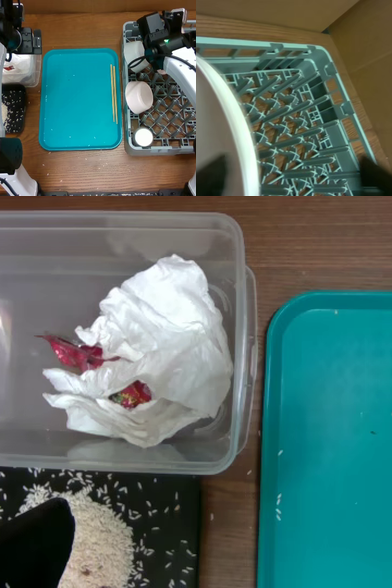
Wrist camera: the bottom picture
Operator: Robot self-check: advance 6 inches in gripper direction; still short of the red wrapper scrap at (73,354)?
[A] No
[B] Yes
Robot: B
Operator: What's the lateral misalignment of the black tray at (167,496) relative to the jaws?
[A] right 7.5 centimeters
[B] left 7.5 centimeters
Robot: B
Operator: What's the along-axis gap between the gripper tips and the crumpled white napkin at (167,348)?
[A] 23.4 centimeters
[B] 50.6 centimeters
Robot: A
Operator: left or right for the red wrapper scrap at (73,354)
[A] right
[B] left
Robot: B
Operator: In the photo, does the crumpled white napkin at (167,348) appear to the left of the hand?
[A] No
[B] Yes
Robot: B
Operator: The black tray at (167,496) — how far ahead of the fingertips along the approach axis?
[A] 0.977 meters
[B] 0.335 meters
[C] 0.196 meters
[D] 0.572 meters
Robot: C
